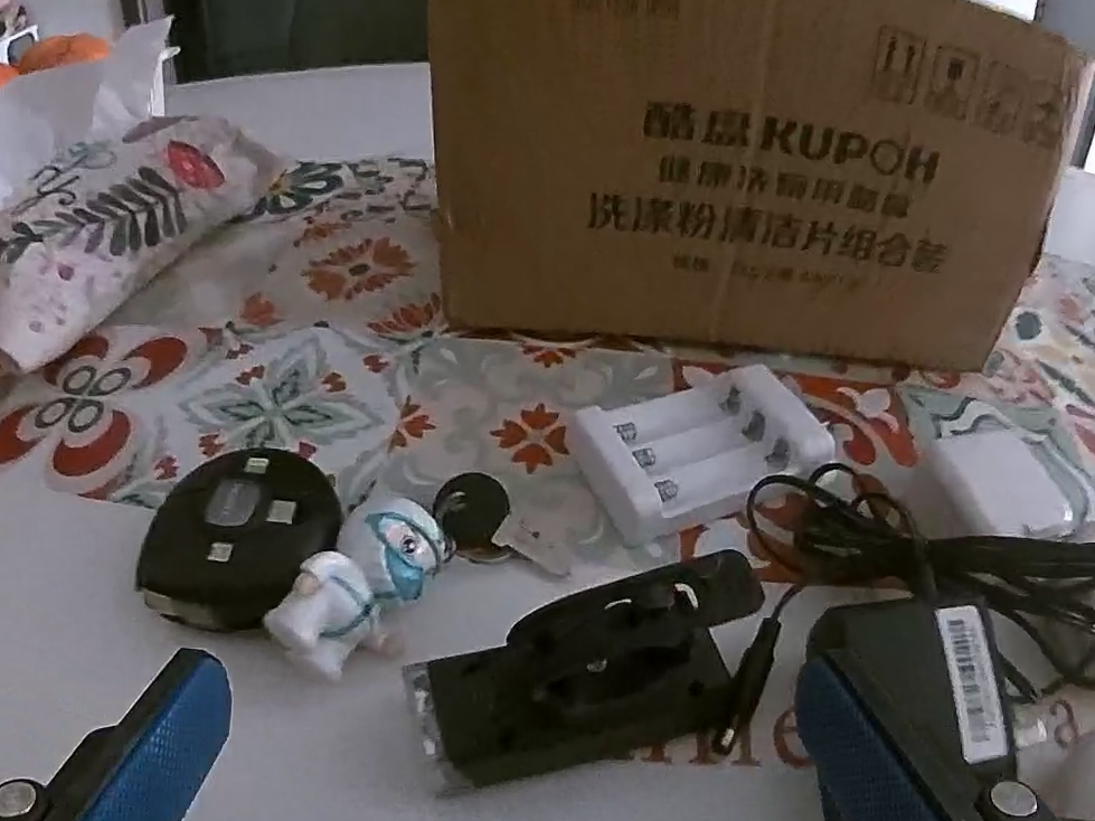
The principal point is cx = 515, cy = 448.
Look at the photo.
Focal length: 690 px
Compute the position of the small figurine relative to the camera in centimeters. Axis convention: x right, y up, z backward.
(-2.8, -2.0, -16.2)

